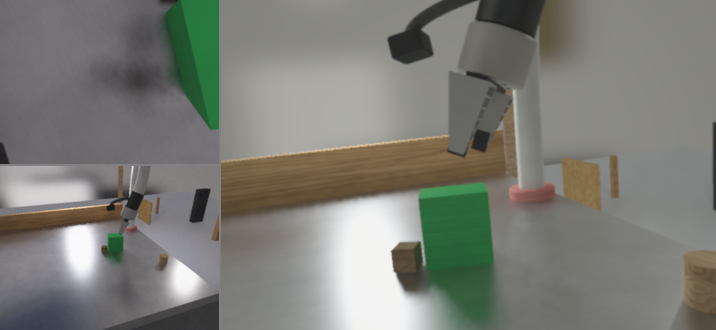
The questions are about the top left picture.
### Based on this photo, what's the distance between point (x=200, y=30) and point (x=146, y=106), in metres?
approx 0.120 m

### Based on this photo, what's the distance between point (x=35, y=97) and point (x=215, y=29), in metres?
approx 0.190 m

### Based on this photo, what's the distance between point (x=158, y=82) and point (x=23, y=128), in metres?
approx 0.153 m

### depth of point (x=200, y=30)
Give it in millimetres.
Somewhere near 148 mm.

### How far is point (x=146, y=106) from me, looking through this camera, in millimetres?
It's roughly 254 mm from the lens.

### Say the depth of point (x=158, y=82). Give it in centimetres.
The camera is 24.8 cm from point (x=158, y=82).

